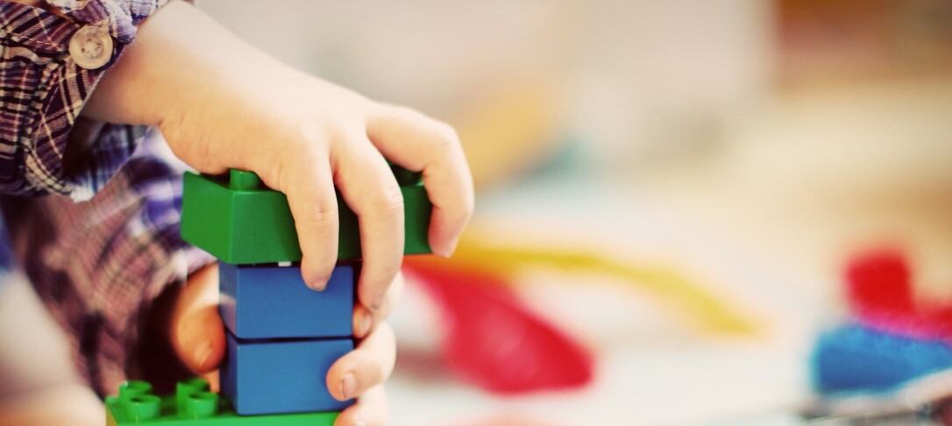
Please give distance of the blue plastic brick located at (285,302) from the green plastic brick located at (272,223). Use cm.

2.3 centimeters.

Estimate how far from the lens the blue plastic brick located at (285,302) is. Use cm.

36.3 centimeters.

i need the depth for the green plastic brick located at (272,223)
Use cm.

35.1 centimeters.

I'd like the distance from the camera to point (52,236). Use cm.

49.3 centimeters.

